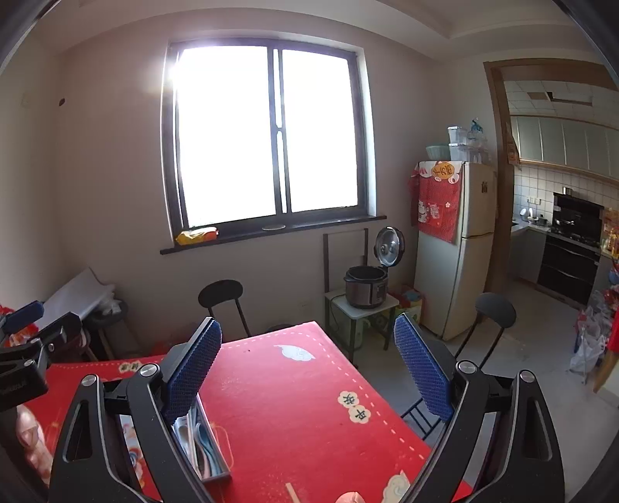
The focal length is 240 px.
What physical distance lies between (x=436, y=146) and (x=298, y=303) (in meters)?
1.536

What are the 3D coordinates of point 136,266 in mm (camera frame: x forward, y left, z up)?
(1177, 1010, -53)

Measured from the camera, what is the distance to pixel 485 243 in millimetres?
1435

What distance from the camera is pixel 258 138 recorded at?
139.4 centimetres

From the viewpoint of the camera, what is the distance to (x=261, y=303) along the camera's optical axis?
155.7 cm

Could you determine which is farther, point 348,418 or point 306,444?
point 348,418

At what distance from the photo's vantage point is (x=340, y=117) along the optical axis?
156.8 centimetres

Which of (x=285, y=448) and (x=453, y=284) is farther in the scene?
(x=453, y=284)

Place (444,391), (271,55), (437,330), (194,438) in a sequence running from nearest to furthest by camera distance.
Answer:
(444,391) → (194,438) → (271,55) → (437,330)

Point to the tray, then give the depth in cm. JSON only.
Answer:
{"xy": [214, 450], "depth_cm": 35.7}

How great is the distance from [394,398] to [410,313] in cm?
68.5

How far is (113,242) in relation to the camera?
3.558 feet

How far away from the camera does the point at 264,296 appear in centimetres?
155.2

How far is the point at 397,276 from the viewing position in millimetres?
1974

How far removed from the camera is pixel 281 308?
64.20 inches

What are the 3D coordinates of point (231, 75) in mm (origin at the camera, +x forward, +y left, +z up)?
(1171, 481, 1193)

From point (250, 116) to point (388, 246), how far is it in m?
1.269

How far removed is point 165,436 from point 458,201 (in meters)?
1.715
